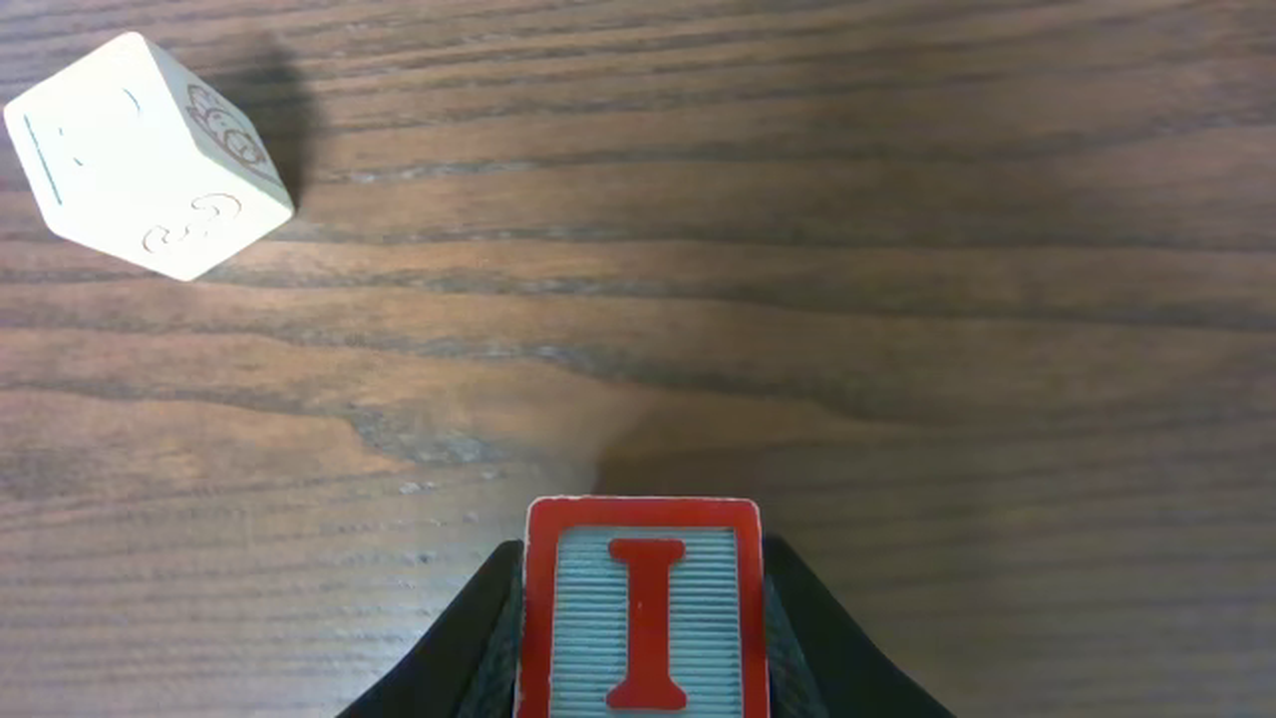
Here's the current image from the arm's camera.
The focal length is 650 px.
| the block seen at <152, 178> aperture needed | 4.2 cm |
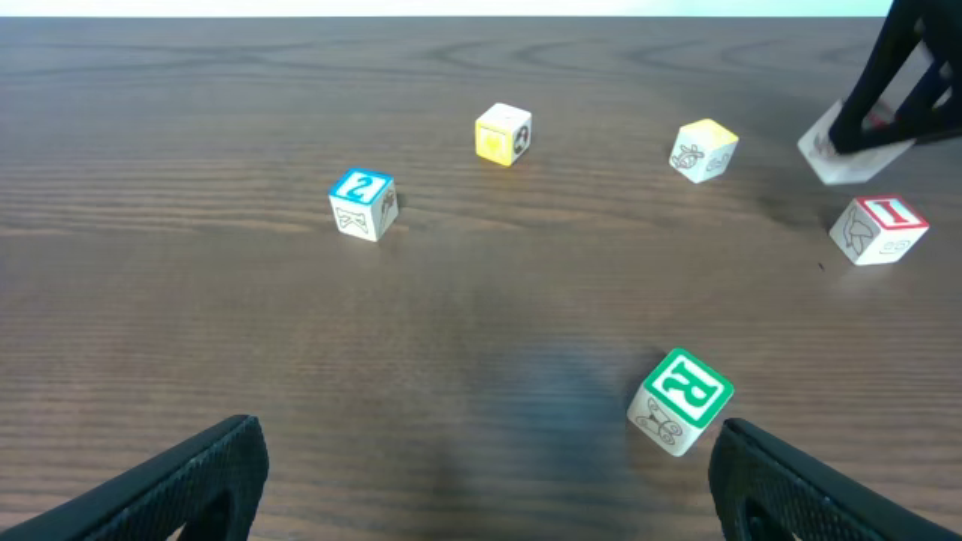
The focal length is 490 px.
| the pale block seen at <363, 194> aperture needed | 4.3 cm |
